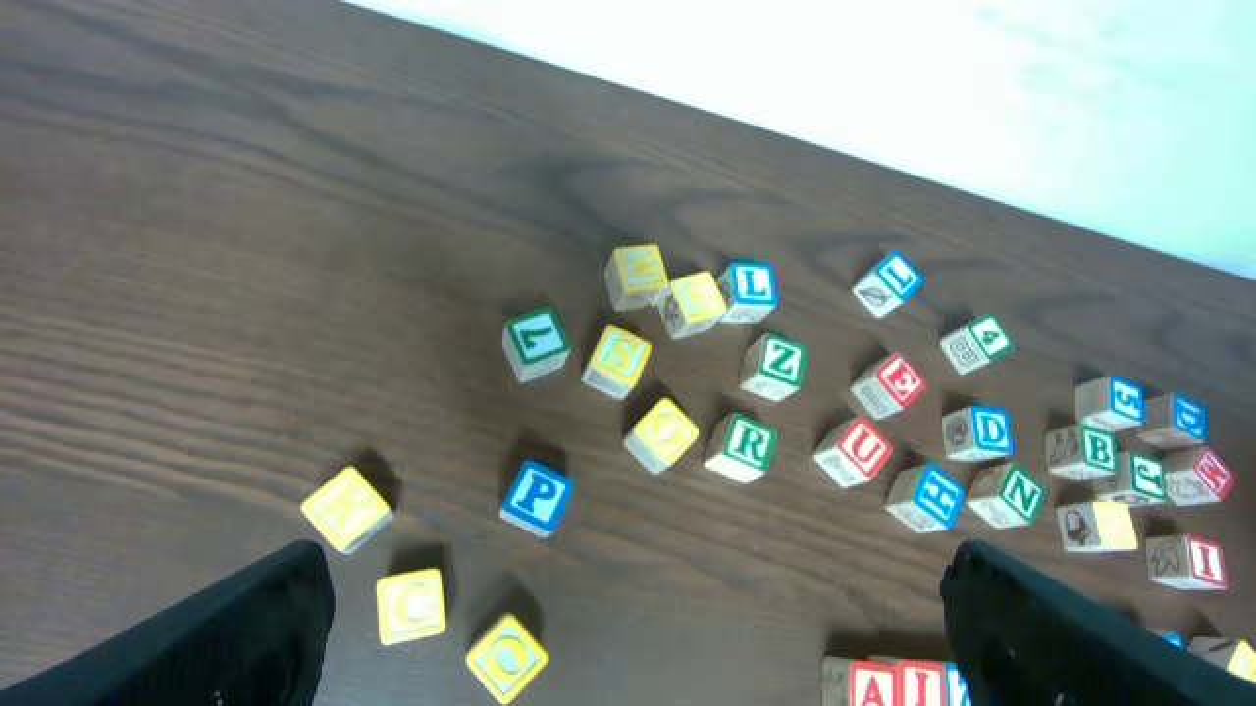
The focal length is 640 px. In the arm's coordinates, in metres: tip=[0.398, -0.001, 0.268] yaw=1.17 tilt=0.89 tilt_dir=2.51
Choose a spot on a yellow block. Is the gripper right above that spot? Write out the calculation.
Yellow block: at (407, 595)
Where the gripper would land: (491, 607)
Offset right in the picture ≈ -0.042 m
Offset up in the picture ≈ 0.005 m
Picture right, in the arm's axes = (cos(yaw), sin(yaw)) = (cos(1.17), sin(1.17)) = (0.390, 0.921)
Picture up, in the arm's axes = (-sin(yaw), cos(yaw)) = (-0.921, 0.390)
Move = offset right × picture right + offset up × picture up = -0.042 × (0.390, 0.921) + 0.005 × (-0.921, 0.390) = (-0.021, -0.037) m
Goal = tip + move = (0.398, -0.001) + (-0.021, -0.037) = (0.377, -0.038) m
Length of the move = √((-0.021)² + (-0.037)²) = 0.043 m
Lined up (within 0.02 m)? 0.043 ≥ 0.02, so no
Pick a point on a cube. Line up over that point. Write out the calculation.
Cube: at (346, 510)
Where the gripper would land: (491, 607)
Offset right in the picture ≈ -0.076 m
Offset up in the picture ≈ 0.044 m
Picture right, in the arm's axes = (cos(yaw), sin(yaw)) = (cos(1.17), sin(1.17)) = (0.390, 0.921)
Picture up, in the arm's axes = (-sin(yaw), cos(yaw)) = (-0.921, 0.390)
Move = offset right × picture right + offset up × picture up = -0.076 × (0.390, 0.921) + 0.044 × (-0.921, 0.390) = (-0.070, -0.053) m
Goal = tip + move = (0.398, -0.001) + (-0.070, -0.053) = (0.328, -0.054) m
Length of the move = √((-0.070)² + (-0.053)²) = 0.088 m
Lined up to begin with (within 0.02 m)? 0.088 ≥ 0.02, so no
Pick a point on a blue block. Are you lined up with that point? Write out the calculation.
Blue block: at (542, 489)
Where the gripper would land: (491, 607)
Offset right in the picture ≈ 0.019 m
Offset up in the picture ≈ 0.059 m
Picture right, in the arm's axes = (cos(yaw), sin(yaw)) = (cos(1.17), sin(1.17)) = (0.390, 0.921)
Picture up, in the arm's axes = (-sin(yaw), cos(yaw)) = (-0.921, 0.390)
Move = offset right × picture right + offset up × picture up = 0.019 × (0.390, 0.921) + 0.059 × (-0.921, 0.390) = (-0.047, 0.041) m
Goal = tip + move = (0.398, -0.001) + (-0.047, 0.041) = (0.351, 0.040) m
Length of the move = √((-0.047)² + 0.041²) = 0.062 m
Lined up (within 0.02 m)? 0.062 ≥ 0.02, so no
